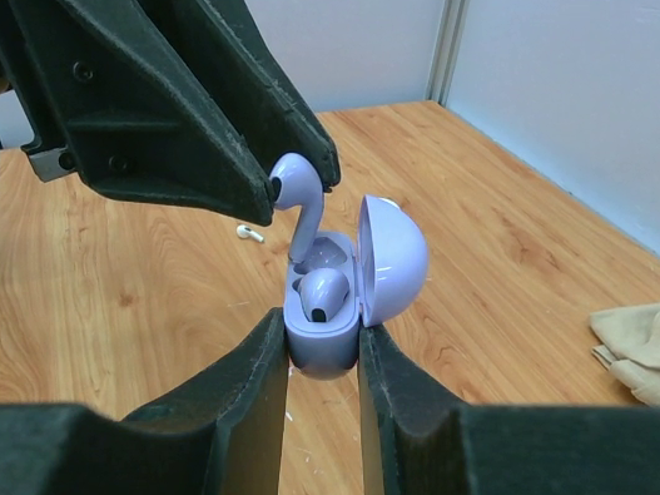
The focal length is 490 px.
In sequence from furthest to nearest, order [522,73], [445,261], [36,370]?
[522,73], [445,261], [36,370]

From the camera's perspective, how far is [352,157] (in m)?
0.720

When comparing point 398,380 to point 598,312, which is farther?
point 598,312

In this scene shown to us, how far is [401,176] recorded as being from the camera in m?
0.688

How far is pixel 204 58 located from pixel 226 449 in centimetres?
12.2

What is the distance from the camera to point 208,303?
0.469m

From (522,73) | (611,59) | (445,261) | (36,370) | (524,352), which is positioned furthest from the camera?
(522,73)

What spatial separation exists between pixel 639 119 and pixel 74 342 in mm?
683

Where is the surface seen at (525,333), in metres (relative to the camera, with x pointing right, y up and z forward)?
(0.191, -0.084, 0.467)

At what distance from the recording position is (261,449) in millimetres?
93

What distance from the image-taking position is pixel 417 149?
0.756 metres

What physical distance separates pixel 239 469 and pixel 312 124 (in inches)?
3.60

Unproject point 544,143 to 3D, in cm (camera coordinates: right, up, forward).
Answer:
(33.3, 16.2, 74.8)

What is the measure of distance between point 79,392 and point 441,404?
38.3 centimetres

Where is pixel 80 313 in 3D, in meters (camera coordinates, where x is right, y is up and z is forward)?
(-0.226, -0.060, 0.446)

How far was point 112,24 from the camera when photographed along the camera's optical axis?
0.128 m

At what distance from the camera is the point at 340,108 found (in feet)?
2.898

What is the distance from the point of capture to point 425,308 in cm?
48.4

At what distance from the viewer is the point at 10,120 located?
2.223ft

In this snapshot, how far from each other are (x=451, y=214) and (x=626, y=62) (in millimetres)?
293

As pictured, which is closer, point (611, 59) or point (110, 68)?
point (110, 68)

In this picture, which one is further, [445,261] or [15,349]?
[445,261]

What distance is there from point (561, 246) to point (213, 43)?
0.546 meters
